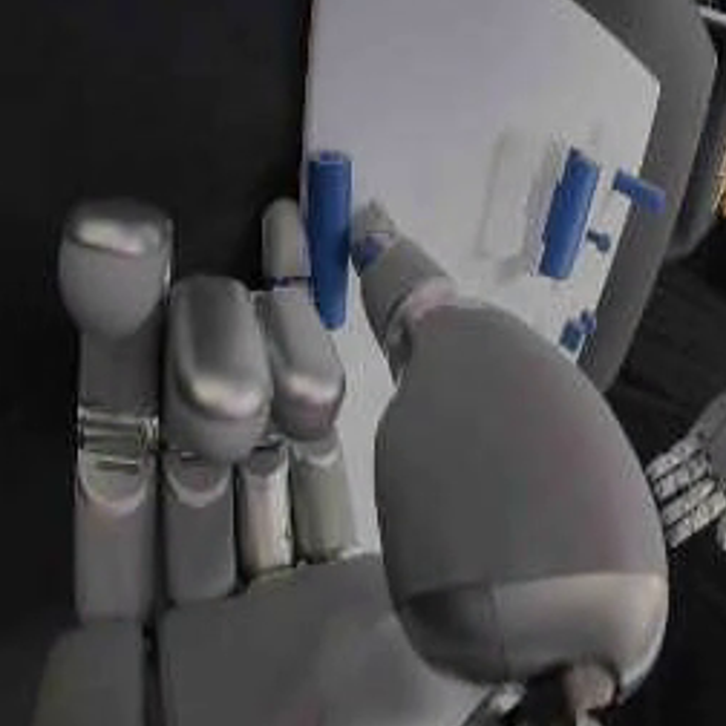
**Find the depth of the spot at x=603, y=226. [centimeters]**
about 29.6 centimeters

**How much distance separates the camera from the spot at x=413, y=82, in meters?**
about 0.130 meters

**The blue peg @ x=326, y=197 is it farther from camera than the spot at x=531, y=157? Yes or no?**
no

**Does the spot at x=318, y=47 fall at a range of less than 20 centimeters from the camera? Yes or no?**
yes

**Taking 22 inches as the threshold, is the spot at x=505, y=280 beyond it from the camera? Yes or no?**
no

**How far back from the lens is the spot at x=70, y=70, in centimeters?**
about 7.1 centimeters

